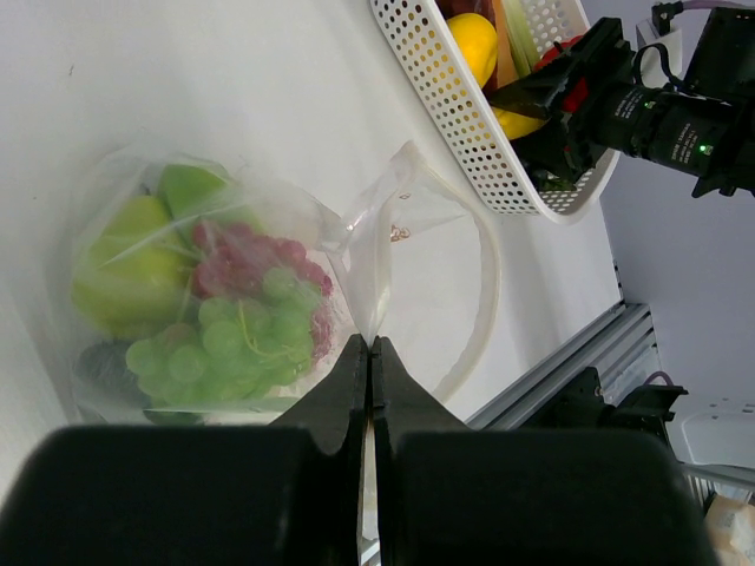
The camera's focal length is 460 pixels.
How far off is the basket from whoever took this picture? [m] ~0.416 meters
Which one is farther, camera-wise: the yellow fruit seen at (476, 35) or the green-yellow fruit seen at (132, 274)? the yellow fruit
Ignore everything else; how wide is the green-yellow fruit seen at (132, 274)? [m] ~0.067 meters
